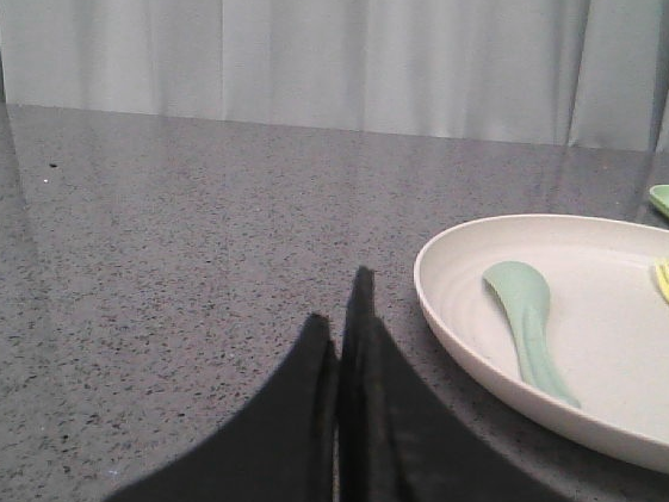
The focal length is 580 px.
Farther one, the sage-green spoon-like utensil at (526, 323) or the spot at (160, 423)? the sage-green spoon-like utensil at (526, 323)
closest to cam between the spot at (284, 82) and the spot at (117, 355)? the spot at (117, 355)
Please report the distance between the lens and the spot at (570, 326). 32.0 cm
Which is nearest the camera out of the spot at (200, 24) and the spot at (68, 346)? the spot at (68, 346)
